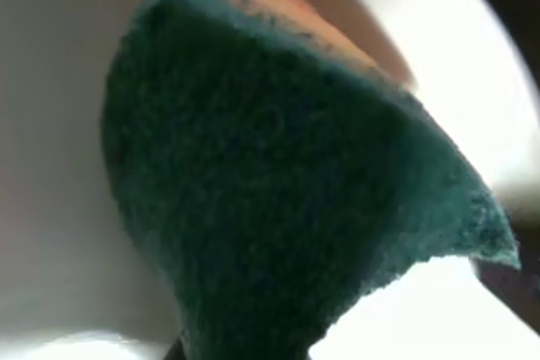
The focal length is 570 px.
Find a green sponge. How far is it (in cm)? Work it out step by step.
Position in the image: (294, 184)
Edges: (129, 31), (342, 311)
Size in pixels = √((342 - 129)² + (311 - 31)²) = 352 px
True size ≈ 4.9 cm
Depth = focal length × true size / size in pixels = 570 × 4.9 / 352 = 7.9 cm
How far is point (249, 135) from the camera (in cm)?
7.5
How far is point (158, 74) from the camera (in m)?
0.080
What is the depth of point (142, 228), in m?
0.085
